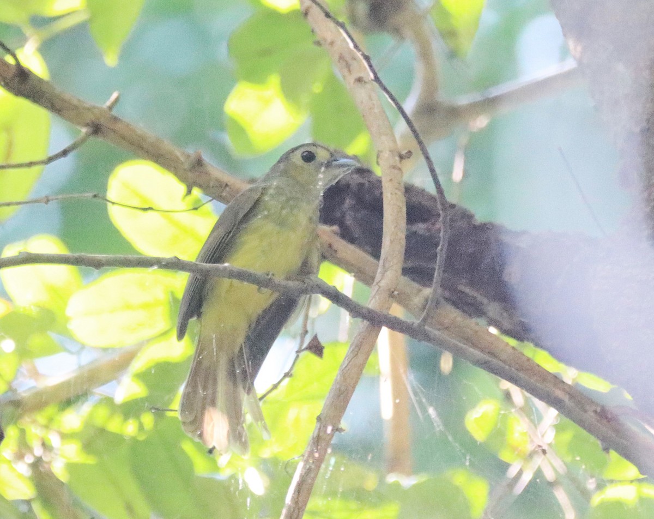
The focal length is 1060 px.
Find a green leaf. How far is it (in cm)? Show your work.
Position in the image: (271, 79)
Opposite edges: (253, 154), (291, 11)
Size in pixels = √((291 − 253)² + (154 − 11)²) = 148 px
True size ≈ 7.9 cm
Distance from the camera = focal length × true size ÷ size in pixels = 1060 × 7.9 ÷ 148 = 56.6 cm
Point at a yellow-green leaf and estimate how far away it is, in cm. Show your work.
Position in the image: (122, 307)
Opposite edges: (68, 326), (182, 284)
Size in pixels = √((182 − 68)² + (326 − 284)²) = 121 px
True size ≈ 5.7 cm
Distance from the camera = focal length × true size ÷ size in pixels = 1060 × 5.7 ÷ 121 = 49.9 cm
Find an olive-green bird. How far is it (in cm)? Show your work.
Position in the image: (242, 306)
Opposite edges: (198, 436), (308, 143)
Size in pixels = √((308 − 198)² + (436 − 143)²) = 313 px
True size ≈ 15.6 cm
Distance from the camera = focal length × true size ÷ size in pixels = 1060 × 15.6 ÷ 313 = 52.8 cm
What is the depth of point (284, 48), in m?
0.570
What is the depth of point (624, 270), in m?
0.462
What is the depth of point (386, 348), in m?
0.569
